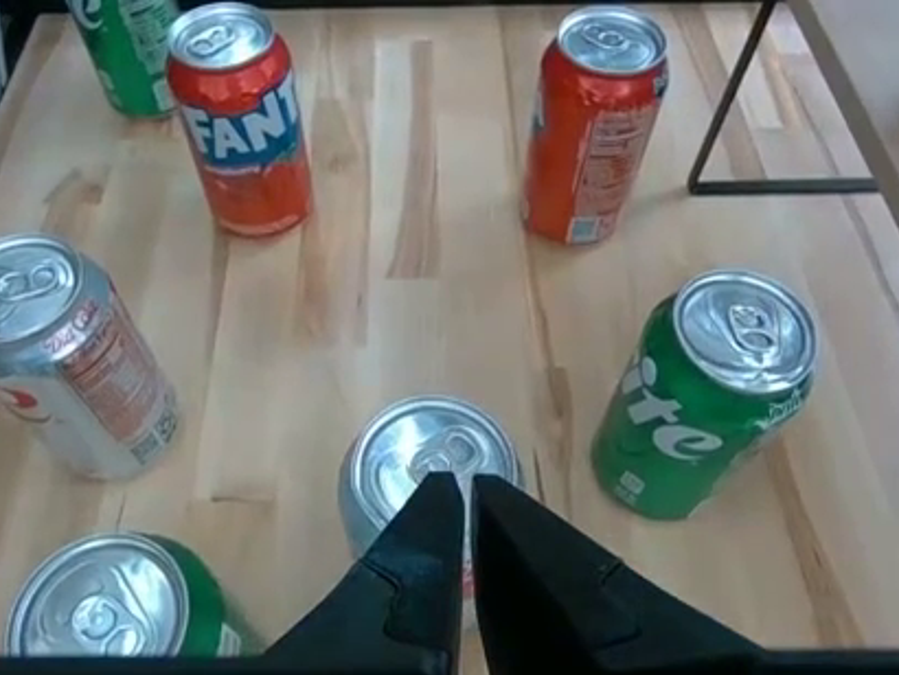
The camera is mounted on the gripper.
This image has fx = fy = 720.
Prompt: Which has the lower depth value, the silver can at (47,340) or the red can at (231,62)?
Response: The silver can

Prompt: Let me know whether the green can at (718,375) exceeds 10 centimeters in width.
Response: No

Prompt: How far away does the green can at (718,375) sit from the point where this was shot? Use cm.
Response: ~25.1 centimeters

